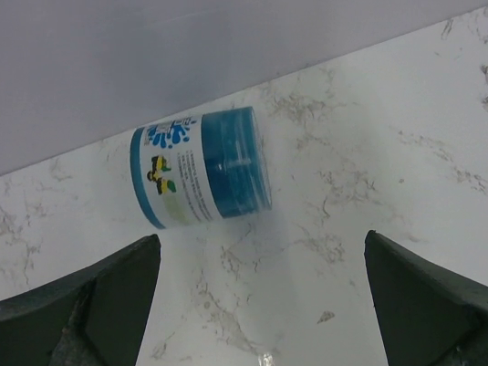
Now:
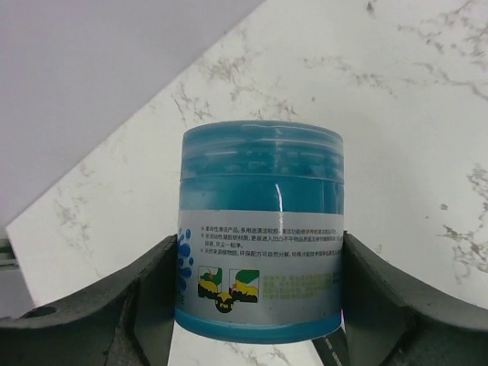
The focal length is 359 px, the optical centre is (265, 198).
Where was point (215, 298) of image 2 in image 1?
moved
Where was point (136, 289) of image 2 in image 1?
on the gripper
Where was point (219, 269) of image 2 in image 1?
moved
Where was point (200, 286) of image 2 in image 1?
moved
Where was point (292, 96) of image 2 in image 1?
[376, 168]
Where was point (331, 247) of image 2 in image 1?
moved
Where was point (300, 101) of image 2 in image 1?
[385, 178]
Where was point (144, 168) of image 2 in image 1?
hidden
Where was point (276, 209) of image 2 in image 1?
moved
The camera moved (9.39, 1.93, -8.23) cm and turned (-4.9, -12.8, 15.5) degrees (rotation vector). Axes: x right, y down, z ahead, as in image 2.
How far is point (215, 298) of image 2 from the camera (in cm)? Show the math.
In image 1: it moved, so can't triangulate
Depth ~ 11.1 cm
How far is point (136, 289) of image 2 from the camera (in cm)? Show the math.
In image 1: it moves with the camera, so can't triangulate
Depth ~ 9.2 cm
